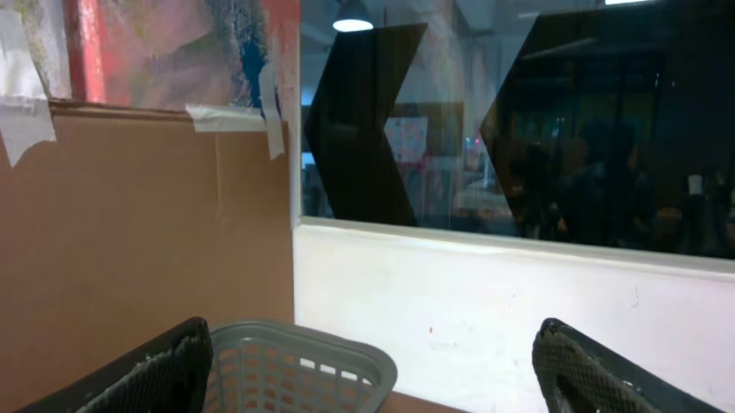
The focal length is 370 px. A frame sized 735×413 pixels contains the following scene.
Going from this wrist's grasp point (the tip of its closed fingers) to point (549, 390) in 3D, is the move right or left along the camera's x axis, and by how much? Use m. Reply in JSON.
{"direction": "right", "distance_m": 0.043}

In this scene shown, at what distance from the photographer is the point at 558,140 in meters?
0.69

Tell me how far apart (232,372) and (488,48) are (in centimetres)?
72.6

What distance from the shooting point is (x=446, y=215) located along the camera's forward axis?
790 mm

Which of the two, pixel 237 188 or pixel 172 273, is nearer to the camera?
pixel 172 273

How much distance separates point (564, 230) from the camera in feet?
2.32

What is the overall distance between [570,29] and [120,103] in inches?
29.00

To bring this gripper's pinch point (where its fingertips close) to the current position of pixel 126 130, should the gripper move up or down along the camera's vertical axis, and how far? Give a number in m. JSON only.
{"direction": "up", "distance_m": 0.140}

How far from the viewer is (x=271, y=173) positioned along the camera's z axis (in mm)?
801

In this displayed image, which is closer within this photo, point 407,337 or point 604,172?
point 604,172

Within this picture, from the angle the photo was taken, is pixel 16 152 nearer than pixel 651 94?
Yes

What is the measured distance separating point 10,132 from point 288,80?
519mm

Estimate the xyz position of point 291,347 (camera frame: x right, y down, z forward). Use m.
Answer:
(-0.118, 0.210, 0.557)

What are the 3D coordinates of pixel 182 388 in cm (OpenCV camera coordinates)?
(-4.3, 4.2, 8.5)

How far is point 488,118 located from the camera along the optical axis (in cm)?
73.1

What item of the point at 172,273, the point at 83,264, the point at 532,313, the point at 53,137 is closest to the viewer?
the point at 53,137

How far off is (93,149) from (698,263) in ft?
3.08

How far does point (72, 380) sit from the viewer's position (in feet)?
1.54

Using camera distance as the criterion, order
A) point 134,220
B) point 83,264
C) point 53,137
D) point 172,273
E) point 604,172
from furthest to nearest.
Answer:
point 604,172
point 172,273
point 134,220
point 83,264
point 53,137

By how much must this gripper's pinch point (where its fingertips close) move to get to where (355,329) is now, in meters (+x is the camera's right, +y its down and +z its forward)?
(-0.033, 0.252, 0.770)

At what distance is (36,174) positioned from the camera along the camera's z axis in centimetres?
42.1

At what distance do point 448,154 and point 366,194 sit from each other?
0.674ft

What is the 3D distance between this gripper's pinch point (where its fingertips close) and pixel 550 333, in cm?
4.4

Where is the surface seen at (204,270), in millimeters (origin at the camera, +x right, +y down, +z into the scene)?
(-289, 111, 651)

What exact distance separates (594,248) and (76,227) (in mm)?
815

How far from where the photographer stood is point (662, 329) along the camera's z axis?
635 millimetres

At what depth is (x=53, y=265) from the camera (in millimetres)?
442
